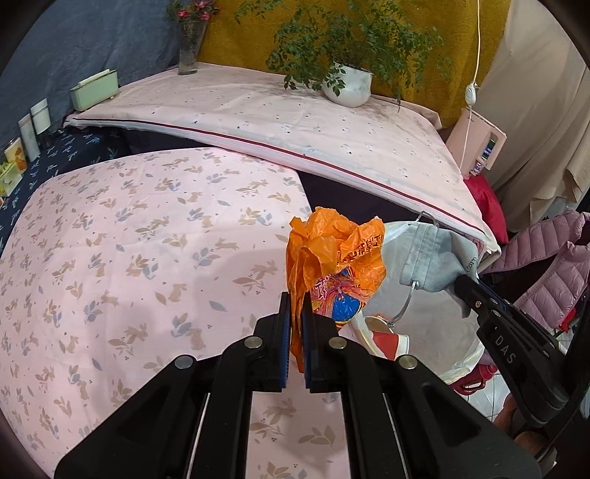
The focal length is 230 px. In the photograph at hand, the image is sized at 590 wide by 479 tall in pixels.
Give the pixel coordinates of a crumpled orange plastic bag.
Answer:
[334,262]

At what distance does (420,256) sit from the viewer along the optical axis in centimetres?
18.2

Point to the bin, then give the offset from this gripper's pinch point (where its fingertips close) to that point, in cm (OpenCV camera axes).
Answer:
(424, 321), offset (25.4, 12.6, 24.4)

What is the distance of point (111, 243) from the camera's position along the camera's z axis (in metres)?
0.23

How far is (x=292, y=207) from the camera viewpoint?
33.0cm

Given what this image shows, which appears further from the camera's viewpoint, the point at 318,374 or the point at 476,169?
the point at 476,169

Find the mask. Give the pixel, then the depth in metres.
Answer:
[435, 262], 0.174 metres

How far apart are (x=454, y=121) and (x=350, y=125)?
55.1 centimetres

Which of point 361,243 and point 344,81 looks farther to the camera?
point 344,81

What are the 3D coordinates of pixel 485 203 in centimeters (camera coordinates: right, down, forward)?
(68.5, -12.9, 60.2)

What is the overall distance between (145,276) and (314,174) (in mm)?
314

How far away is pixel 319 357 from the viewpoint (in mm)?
70

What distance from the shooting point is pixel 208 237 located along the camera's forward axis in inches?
10.68

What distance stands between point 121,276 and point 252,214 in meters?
0.19

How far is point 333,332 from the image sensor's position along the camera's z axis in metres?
0.09

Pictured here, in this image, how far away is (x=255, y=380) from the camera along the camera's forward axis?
0.207 feet

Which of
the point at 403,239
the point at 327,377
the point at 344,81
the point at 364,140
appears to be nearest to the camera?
the point at 327,377

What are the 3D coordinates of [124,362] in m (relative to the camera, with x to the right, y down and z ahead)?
(-0.172, 0.124, 0.154)

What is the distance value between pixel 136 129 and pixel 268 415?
2.054 ft

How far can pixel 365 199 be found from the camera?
457 mm

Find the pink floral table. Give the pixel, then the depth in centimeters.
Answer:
[129, 258], 22.9 centimeters
